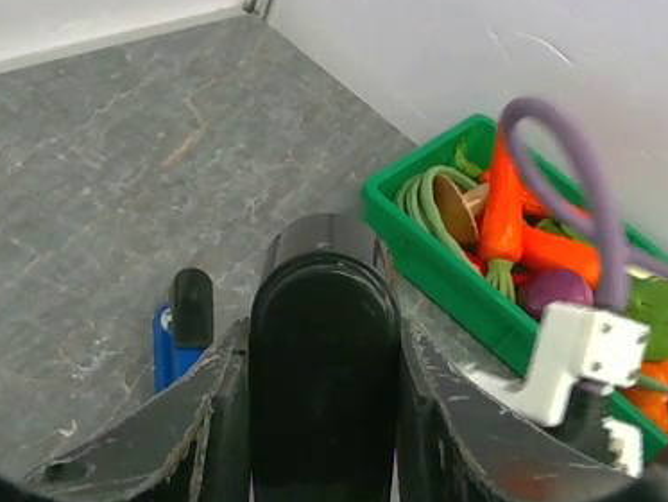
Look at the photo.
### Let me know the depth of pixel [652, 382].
Looks like 23.0 inches.

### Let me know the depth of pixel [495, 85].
Looks like 31.1 inches.

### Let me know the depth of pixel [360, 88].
Looks like 34.8 inches.

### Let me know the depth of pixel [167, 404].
Looks like 4.0 inches.

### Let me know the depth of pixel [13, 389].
Looks like 17.9 inches.

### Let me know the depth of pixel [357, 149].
Looks like 30.5 inches.

